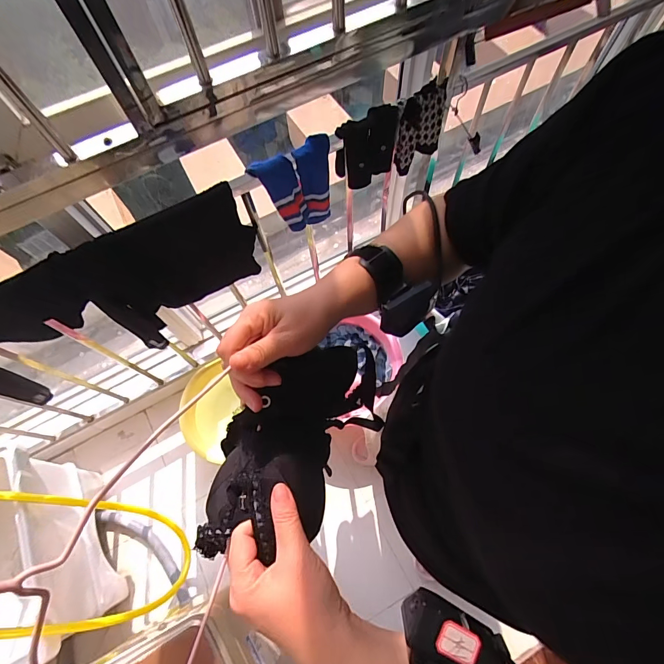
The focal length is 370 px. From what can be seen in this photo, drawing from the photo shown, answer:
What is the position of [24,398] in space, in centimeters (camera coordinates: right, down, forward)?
(-82.0, 17.7, 99.5)

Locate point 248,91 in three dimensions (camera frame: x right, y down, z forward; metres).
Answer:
(-0.142, -0.405, 0.630)

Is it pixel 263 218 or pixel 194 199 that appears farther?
pixel 263 218

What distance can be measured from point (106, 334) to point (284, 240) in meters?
0.805

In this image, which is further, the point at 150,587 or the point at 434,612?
the point at 150,587

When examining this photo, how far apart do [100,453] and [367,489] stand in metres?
1.039

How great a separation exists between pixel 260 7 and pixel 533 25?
1.881ft

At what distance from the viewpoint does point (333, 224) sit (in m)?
1.686

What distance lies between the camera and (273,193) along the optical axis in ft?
2.755

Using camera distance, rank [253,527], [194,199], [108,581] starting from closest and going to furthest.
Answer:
[253,527], [194,199], [108,581]

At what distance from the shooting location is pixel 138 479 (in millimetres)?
1395

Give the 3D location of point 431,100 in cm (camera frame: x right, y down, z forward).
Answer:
(22.2, -51.9, 83.7)

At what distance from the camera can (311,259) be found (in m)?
1.511

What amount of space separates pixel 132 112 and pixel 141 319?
54.3 cm

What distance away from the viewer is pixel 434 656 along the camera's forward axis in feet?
0.829

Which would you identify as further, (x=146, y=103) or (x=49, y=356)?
(x=49, y=356)

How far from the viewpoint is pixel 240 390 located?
12.84 inches

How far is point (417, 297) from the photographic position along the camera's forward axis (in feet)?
1.252

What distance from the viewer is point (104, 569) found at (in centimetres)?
120.6

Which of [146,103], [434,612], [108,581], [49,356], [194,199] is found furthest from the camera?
[49,356]

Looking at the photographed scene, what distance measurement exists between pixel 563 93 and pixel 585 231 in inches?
74.50

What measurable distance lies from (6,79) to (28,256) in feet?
5.469

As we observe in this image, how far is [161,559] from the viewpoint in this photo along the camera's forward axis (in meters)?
1.266
